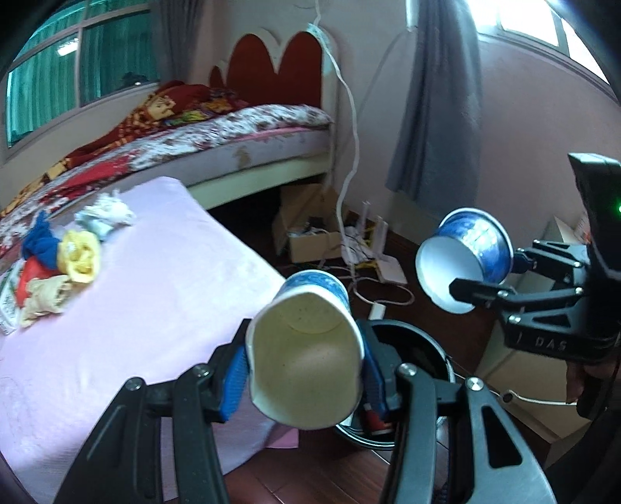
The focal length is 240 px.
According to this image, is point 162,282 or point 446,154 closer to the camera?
point 162,282

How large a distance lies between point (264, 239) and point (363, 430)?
84.9 cm

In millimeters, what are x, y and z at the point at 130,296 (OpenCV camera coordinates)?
(-181, 33, 200)

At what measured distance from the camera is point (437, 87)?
431 mm

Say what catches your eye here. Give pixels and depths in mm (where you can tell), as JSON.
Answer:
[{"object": "patterned blue paper cup", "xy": [306, 349]}, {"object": "white crumpled tissue", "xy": [106, 213], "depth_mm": 266}]

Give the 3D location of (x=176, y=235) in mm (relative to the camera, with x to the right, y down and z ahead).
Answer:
(-170, -38, 282)

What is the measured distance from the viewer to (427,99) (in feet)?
1.58

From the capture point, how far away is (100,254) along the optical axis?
261mm

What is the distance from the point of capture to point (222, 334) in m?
0.17

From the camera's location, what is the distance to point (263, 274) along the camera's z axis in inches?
8.75

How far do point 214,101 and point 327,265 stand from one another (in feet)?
4.01

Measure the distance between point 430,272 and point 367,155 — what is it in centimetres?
87.1

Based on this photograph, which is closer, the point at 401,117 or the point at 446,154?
the point at 446,154

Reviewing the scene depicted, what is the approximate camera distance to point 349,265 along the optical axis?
2.924ft

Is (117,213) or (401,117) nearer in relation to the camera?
(117,213)

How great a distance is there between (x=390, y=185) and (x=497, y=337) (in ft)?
2.04

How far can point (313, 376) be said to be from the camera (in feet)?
0.32

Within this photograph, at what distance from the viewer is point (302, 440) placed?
444mm
